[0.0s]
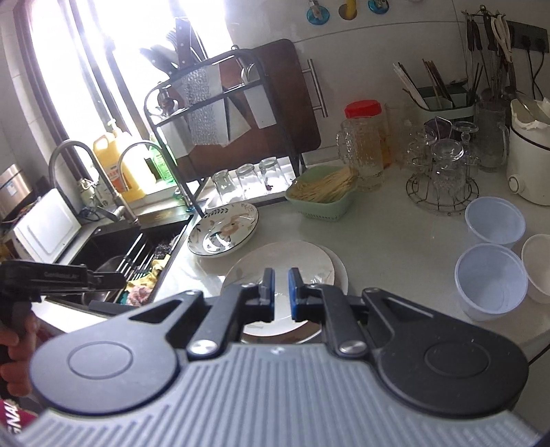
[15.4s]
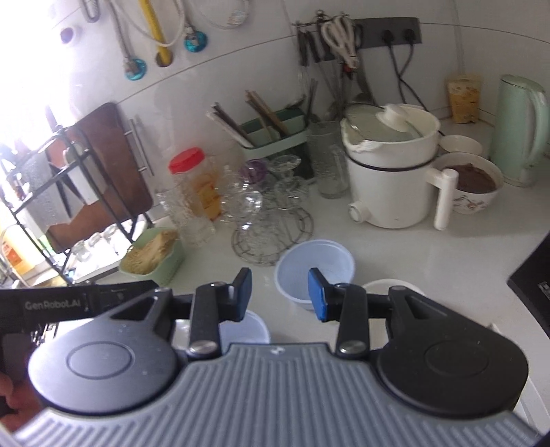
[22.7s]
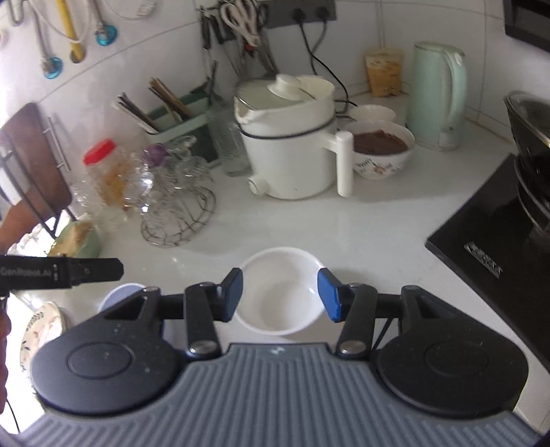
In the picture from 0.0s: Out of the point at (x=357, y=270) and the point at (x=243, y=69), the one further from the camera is the point at (x=243, y=69).
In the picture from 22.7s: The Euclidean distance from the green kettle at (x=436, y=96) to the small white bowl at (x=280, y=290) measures 0.48m.
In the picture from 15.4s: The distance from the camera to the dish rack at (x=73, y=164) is 0.38m.
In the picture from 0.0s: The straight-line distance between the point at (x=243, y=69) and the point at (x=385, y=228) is 0.42m.
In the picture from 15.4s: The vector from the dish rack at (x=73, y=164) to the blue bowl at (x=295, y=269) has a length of 0.48m.
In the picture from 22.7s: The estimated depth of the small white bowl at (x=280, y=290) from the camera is 0.32m.
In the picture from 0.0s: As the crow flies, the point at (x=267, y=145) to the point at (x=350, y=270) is 0.37m.
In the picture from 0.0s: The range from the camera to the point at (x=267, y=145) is 0.62m.
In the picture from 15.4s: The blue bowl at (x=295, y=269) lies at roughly 0.39m from the camera.
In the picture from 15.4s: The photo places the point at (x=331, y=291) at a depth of 0.10m.
